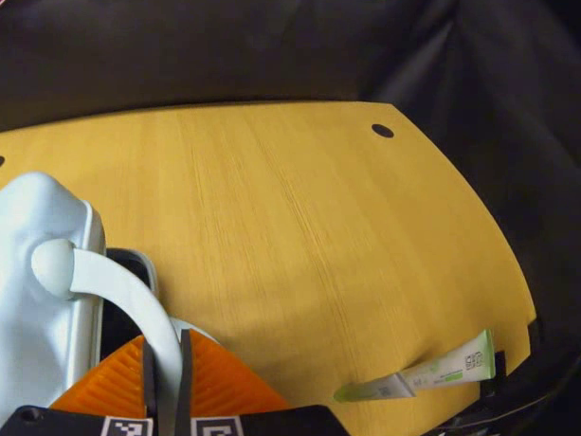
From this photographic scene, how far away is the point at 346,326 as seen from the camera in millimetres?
371

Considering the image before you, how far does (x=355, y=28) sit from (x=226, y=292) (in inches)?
24.21

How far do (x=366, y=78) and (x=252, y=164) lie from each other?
1.254 ft

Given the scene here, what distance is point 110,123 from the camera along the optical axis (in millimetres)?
509

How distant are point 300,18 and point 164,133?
379 mm

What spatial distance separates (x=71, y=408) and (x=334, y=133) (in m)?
0.649

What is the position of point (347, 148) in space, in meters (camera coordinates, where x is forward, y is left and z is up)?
(0.601, -0.124, 0.155)

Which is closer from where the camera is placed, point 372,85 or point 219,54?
point 219,54

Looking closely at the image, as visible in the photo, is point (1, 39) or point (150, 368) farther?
point (1, 39)

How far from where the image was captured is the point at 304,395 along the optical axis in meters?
0.302

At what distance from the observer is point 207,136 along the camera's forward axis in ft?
1.769

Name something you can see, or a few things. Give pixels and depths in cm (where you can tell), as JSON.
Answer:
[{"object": "cloth wall", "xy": [154, 56], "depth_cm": 44.4}, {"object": "tube", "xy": [422, 372]}]

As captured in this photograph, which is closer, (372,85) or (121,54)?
(121,54)

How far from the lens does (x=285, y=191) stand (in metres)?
0.492

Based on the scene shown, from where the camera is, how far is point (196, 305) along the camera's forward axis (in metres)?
0.338

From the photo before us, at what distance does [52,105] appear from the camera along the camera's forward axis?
434 mm

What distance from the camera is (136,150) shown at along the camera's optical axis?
1.580ft

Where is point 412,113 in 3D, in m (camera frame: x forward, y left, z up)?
(0.702, -0.341, 0.287)
